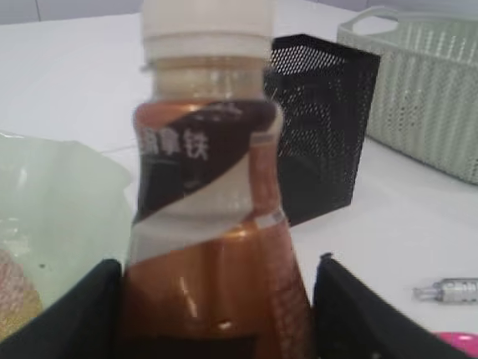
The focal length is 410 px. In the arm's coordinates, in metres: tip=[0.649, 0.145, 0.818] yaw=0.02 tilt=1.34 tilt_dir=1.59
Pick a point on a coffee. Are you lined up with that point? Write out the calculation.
Coffee: at (211, 247)
Going straight down, the gripper lands at: (218, 291)
Offset right in the picture ~ -0.003 m
Offset up in the picture ~ -0.018 m (measured in the arm's xy plane; from this camera angle, the point appears above the landing spot)
Picture right, in the arm's axes = (cos(yaw), sin(yaw)) = (cos(0.02), sin(0.02)) = (1.000, 0.020)
Picture up, in the arm's axes = (-sin(yaw), cos(yaw)) = (-0.020, 1.000)
Move = offset right * picture right + offset up * picture up = -0.003 * (1.000, 0.020) + (-0.018) * (-0.020, 1.000) = (-0.003, -0.018) m
Target = tip + move = (0.649, 0.145) + (-0.003, -0.018) = (0.646, 0.127) m
Distance to move = sqrt((-0.003)**2 + (-0.018)**2) = 0.018 m
Lined up (within 0.02 m)? 0.018 < 0.02, so yes
